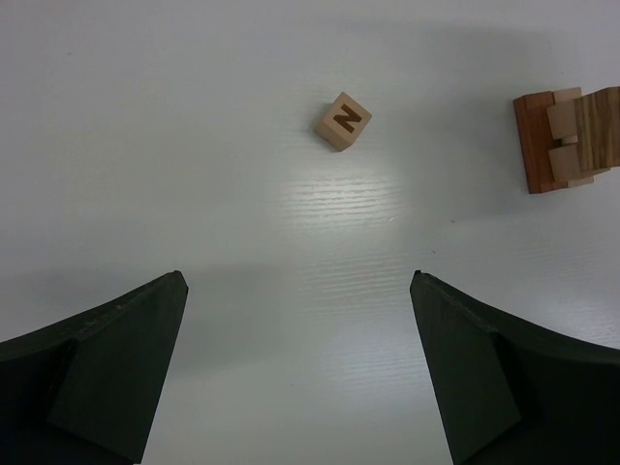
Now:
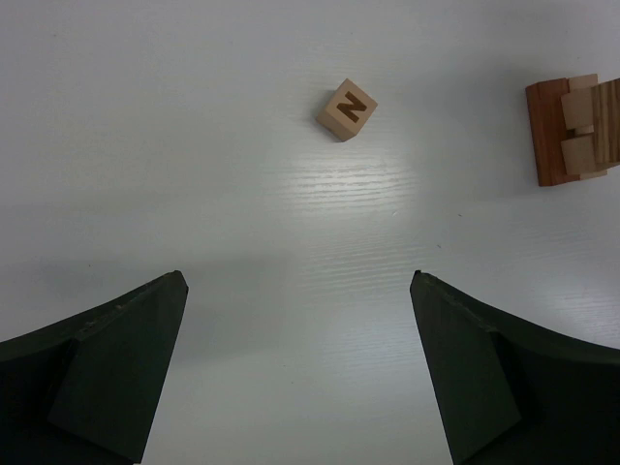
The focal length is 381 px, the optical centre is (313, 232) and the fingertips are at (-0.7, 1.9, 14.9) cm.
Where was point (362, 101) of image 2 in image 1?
[358, 113]
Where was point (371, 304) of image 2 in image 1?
[369, 308]
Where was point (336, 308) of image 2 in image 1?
[334, 312]
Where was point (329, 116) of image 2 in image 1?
[326, 127]
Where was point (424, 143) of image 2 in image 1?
[417, 153]
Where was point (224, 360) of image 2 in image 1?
[221, 369]
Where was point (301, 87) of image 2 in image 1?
[299, 100]
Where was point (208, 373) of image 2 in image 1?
[205, 382]
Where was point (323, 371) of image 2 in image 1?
[320, 377]
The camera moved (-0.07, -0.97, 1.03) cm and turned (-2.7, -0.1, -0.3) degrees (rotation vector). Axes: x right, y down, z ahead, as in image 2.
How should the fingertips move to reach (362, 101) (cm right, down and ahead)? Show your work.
Match in image 1: (358, 113)
Lens distortion: small
With the camera's turn undone = (358, 113) rotated by (2.7, 0.1, 0.3) degrees = (360, 93)
Shift in y = 93 - 101 = -8 px, too small to triangulate
Depth by eye ~ 27.3 cm
Right of the camera = (x - centre x) * depth / focal length = (362 - 313) * 27.3 / 381 = 3.5 cm
Down from the camera = (y - centre y) * depth / focal length = (101 - 232) * 27.3 / 381 = -9.4 cm
Offset = (right, down, depth) - fingertips = (3.5, -9.4, 27.3) - (-0.7, 1.9, 14.9) = (4.2, -11.3, 12.4) cm
If I closed now, would that point be between the fingertips? no
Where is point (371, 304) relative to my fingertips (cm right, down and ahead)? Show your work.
Match in image 1: (369, 308)
Lens distortion: small
With the camera's turn undone = (369, 308) rotated by (2.7, 0.1, 0.3) degrees = (369, 290)
Shift in y = 290 - 304 = -14 px
Pixels from centre = 290 - 232 = 58 px
Depth = (focal length * move down - pixels from centre * move ahead) / shift = (381 * (-0.97) - 58 * 1.03) / (-14) = (-369.57 - 59.74) / (-14) = -429.31 / (-14) = 30.7 cm
Right of the camera = (x - centre x) * depth / focal length = (371 - 313) * 30.7 / 381 = 4.7 cm
Down from the camera = (y - centre y) * depth / focal length = (304 - 232) * 30.7 / 381 = 5.8 cm
Offset = (right, down, depth) - fingertips = (4.7, 5.8, 30.7) - (-0.7, 1.9, 14.9) = (5.4, 3.9, 15.8) cm
If I closed now, would that point be between the fingertips? no
